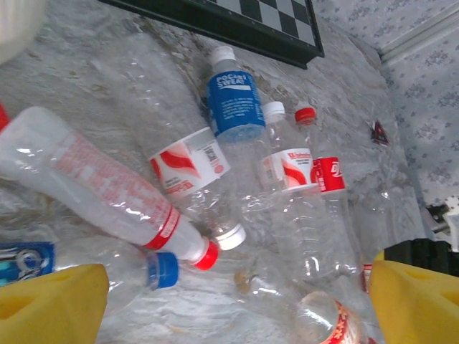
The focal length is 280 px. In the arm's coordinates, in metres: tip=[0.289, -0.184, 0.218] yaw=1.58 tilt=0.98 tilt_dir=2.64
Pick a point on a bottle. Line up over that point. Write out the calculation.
Bottle: at (45, 154)
Spot straight below the gripper: (115, 277)
Offset right in the image ≈ -0.062 m
Offset up in the image ≈ 0.080 m
Image right, in the arm's axes = (cos(yaw), sin(yaw)) = (cos(1.58), sin(1.58)) = (-0.009, 1.000)
Image up, in the arm's axes = (-sin(yaw), cos(yaw)) = (-1.000, -0.009)
Move = offset right * image right + offset up * image up = -0.062 * (-0.009, 1.000) + 0.080 * (-1.000, -0.009) = (-0.079, -0.063) m
Goal = tip + move = (0.289, -0.184) + (-0.079, -0.063) = (0.210, -0.247) m
Length of the move = sqrt((-0.079)^2 + (-0.063)^2) = 0.101 m
Already lined up (within 0.02 m)? 0.101 >= 0.02, so no
